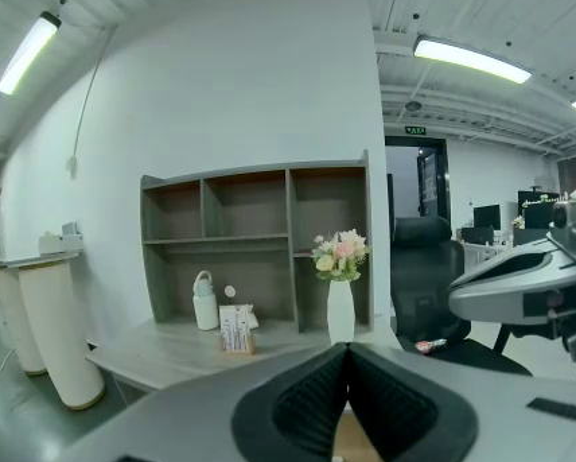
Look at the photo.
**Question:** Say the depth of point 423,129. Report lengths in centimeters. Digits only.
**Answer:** 231.5

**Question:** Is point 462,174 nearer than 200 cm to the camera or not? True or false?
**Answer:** False.

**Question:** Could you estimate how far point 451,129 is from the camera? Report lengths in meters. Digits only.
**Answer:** 2.495

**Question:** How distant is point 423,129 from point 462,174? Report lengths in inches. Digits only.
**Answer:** 49.7

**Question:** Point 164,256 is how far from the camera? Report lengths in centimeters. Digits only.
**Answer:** 88.2

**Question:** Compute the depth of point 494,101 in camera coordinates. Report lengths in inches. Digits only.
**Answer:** 63.5

